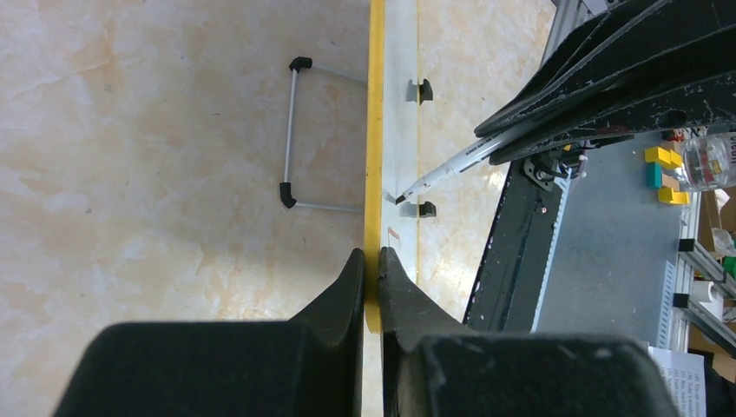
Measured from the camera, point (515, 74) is 58.1 centimetres away.
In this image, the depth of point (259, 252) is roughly 35.1 centimetres.
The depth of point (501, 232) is 52.1 centimetres.
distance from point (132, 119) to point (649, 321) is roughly 86.8 centimetres
